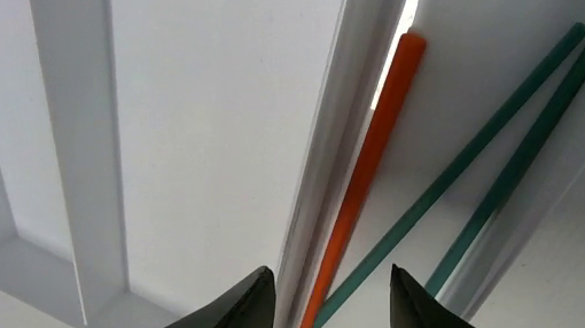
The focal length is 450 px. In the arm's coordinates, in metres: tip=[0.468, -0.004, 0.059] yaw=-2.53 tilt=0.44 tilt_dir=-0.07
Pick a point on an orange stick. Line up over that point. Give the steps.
Orange stick: at (411, 48)
Going straight down, the gripper lands at: (374, 209)
Error right in the image ≈ 0.011 m
Error up in the image ≈ 0.064 m
Image right, in the arm's axes = (cos(yaw), sin(yaw)) = (cos(-2.53), sin(-2.53)) = (-0.819, -0.574)
Image up, in the arm's axes = (-sin(yaw), cos(yaw)) = (0.574, -0.819)
Move = error right * image right + error up * image up = 0.011 * (-0.819, -0.574) + 0.064 * (0.574, -0.819) = (0.028, -0.059) m
Target = tip + move = (0.468, -0.004) + (0.028, -0.059) = (0.496, -0.063) m
Length of the move = sqrt(0.028^2 + (-0.059)^2) = 0.065 m
Lined up already (within 0.02 m)? 0.065 >= 0.02, so no
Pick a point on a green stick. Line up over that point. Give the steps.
Green stick: at (574, 37)
Going straight down, the gripper lands at: (374, 209)
Error right in the image ≈ 0.057 m
Error up in the image ≈ 0.071 m
Image right, in the arm's axes = (cos(yaw), sin(yaw)) = (cos(-2.53), sin(-2.53)) = (-0.819, -0.574)
Image up, in the arm's axes = (-sin(yaw), cos(yaw)) = (0.574, -0.819)
Move = error right * image right + error up * image up = 0.057 * (-0.819, -0.574) + 0.071 * (0.574, -0.819) = (-0.006, -0.091) m
Target = tip + move = (0.468, -0.004) + (-0.006, -0.091) = (0.462, -0.095) m
Length of the move = sqrt((-0.006)^2 + (-0.091)^2) = 0.091 m
Lined up already (within 0.02 m)? 0.091 >= 0.02, so no
